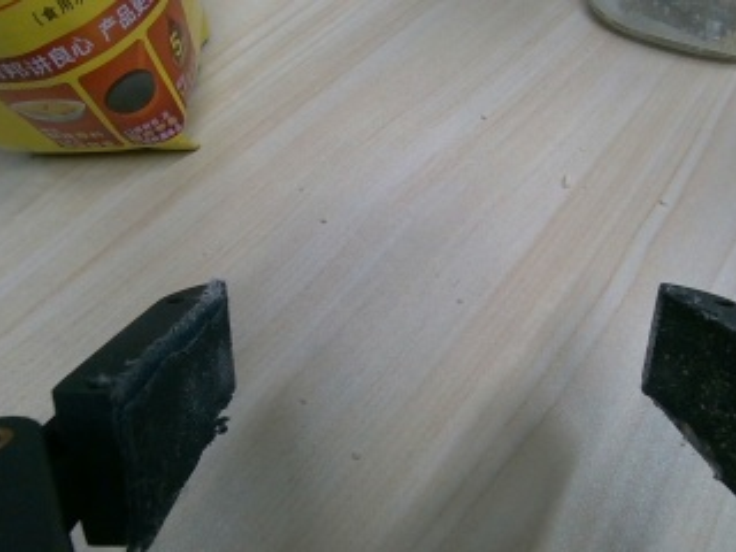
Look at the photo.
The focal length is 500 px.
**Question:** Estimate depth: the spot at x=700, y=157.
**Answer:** 153 mm.

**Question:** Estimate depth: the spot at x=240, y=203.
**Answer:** 141 mm.

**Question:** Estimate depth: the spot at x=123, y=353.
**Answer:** 68 mm.

